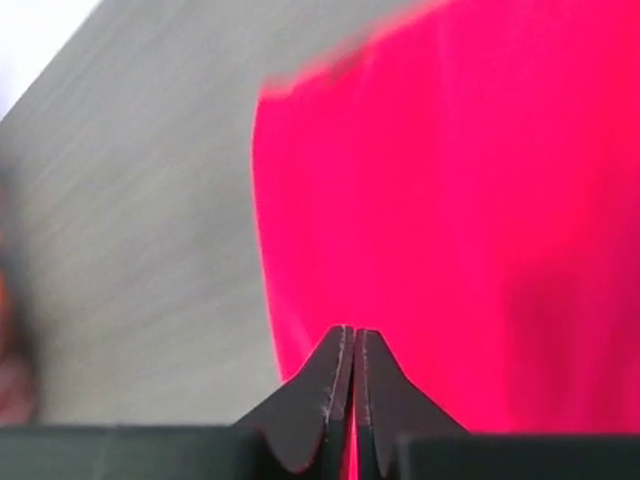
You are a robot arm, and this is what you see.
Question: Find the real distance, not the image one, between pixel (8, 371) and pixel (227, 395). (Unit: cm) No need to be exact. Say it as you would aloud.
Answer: Thirty-seven centimetres

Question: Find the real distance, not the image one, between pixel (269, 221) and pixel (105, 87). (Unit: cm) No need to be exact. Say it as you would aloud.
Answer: Thirty-eight centimetres

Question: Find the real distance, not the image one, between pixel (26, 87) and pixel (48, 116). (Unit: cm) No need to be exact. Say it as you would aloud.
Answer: Nine centimetres

